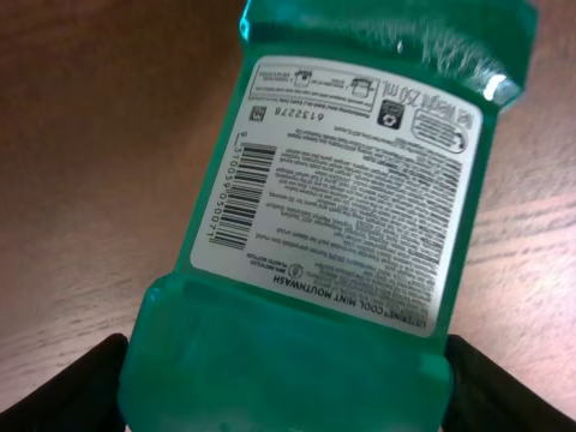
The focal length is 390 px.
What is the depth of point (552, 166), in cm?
17.9
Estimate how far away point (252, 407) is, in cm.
7.0
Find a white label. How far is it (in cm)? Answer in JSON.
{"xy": [329, 227], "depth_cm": 7.9}
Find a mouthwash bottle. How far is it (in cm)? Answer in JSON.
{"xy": [289, 336], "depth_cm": 7.2}
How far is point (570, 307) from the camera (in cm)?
20.6
